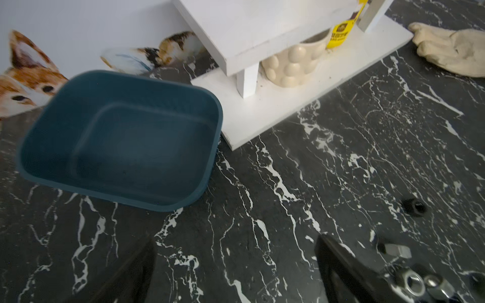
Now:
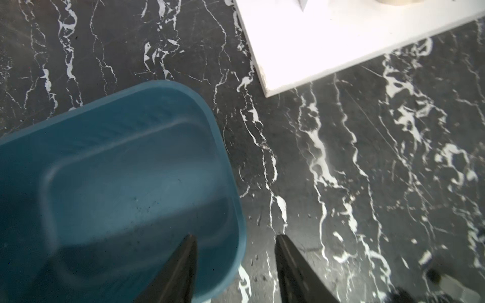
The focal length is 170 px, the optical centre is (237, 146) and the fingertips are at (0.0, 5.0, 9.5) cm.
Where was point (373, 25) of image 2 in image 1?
[284, 98]
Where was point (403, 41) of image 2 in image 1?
[303, 103]
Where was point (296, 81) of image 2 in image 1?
[249, 136]
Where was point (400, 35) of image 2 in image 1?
[300, 101]
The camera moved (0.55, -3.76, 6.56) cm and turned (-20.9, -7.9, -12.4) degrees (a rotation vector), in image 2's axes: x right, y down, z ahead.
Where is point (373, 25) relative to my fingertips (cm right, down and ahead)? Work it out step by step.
Same point in image 1: (284, 98)
Lens distortion: small, but non-square pixels can throw off triangulation
Depth by eye ≈ 17.8 cm
Right of the camera ≈ 14.3 cm
Down from the camera ≈ -11.9 cm
Offset = (right, down, depth) - fingertips = (14.3, -11.9, 17.8) - (0.0, 5.0, 9.5) = (14.3, -16.9, 8.3) cm
Would closing now pinch that exact spot? no
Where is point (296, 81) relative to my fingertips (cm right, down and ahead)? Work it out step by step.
Same point in image 1: (249, 136)
Lens distortion: small, but non-square pixels can throw off triangulation
Depth by eye ≈ 18.2 cm
Right of the camera ≈ 6.3 cm
Down from the camera ≈ -6.6 cm
Offset = (right, down, depth) - fingertips = (6.3, -6.6, 18.2) - (0.0, 5.0, 9.5) = (6.3, -11.6, 8.7) cm
Would closing now pinch that exact spot? no
